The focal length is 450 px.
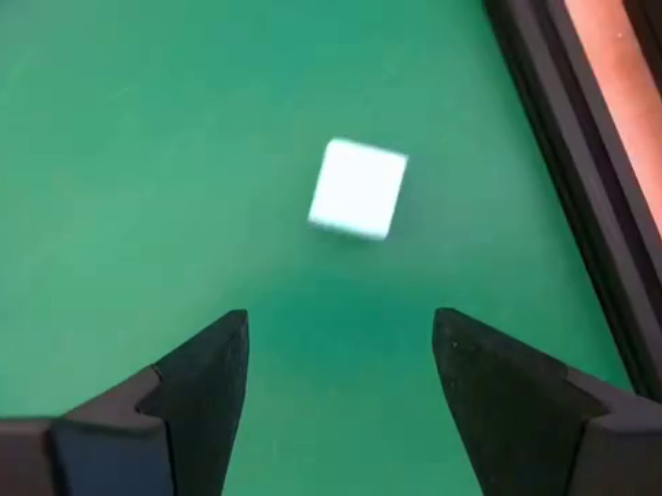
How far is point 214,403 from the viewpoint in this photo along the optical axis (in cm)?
7.5

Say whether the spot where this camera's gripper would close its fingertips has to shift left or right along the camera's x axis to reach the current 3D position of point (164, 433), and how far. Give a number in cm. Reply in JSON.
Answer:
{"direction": "left", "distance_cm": 2.3}

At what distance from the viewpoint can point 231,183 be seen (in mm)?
189

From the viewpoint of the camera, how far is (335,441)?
0.612 feet

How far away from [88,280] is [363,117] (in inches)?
5.41

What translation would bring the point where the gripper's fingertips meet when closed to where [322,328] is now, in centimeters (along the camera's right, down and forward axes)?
(-0.6, 1.5, 7.9)

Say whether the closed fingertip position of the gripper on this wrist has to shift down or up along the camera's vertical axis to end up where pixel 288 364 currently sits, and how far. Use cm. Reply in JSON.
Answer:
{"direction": "down", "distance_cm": 3.0}

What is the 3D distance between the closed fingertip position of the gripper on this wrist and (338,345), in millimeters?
81

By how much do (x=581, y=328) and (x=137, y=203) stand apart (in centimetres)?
19.3

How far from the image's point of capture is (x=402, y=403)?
0.187 meters

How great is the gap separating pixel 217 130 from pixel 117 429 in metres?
0.163

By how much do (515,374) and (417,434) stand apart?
127 mm

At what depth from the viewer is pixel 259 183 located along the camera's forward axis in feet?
0.620

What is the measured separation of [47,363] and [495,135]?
8.48 inches

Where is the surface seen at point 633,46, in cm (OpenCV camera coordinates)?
(12.1, -8.1, 18.9)

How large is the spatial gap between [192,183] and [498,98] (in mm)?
134

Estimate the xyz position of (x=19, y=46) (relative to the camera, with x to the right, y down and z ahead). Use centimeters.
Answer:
(-14.0, -9.1, 18.9)

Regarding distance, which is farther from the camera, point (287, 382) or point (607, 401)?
point (287, 382)

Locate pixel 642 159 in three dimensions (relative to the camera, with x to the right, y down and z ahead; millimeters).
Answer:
(124, -36, 188)

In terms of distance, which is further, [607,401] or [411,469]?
[411,469]

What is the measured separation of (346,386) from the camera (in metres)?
0.187

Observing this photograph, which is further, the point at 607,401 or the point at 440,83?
the point at 440,83

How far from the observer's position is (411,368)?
0.618 feet

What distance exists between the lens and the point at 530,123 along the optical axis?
19.2 cm

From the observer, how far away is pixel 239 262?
0.188 meters
